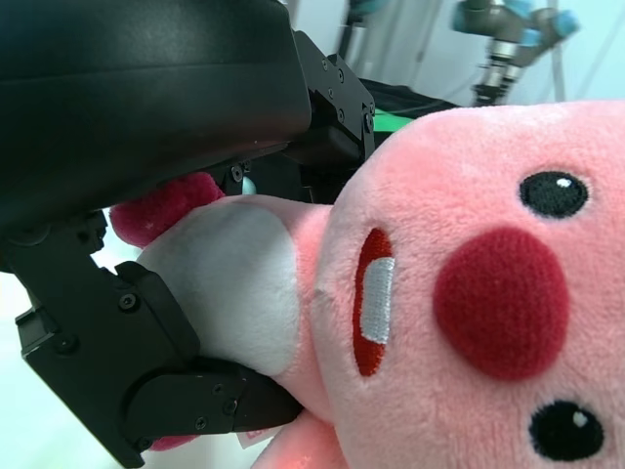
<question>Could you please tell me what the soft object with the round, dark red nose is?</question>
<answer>A pink plush toy</answer>
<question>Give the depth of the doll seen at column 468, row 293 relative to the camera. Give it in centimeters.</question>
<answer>Approx. 6.3 cm</answer>
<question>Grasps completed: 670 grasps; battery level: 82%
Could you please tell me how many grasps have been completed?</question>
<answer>670 grasps</answer>
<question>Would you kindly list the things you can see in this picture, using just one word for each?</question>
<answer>Toy, gripper, robot</answer>
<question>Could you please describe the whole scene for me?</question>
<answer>A black mechanical gripper is holding a pink plush character around its pale belly, with the toy lying sideways in the view. The surface below is bright white, and a bit of green shows behind the toy. In the blurry background there is jointed equipment in grey and blue that looks like a robot arm.</answer>
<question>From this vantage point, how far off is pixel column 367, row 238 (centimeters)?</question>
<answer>Approx. 7.8 cm</answer>
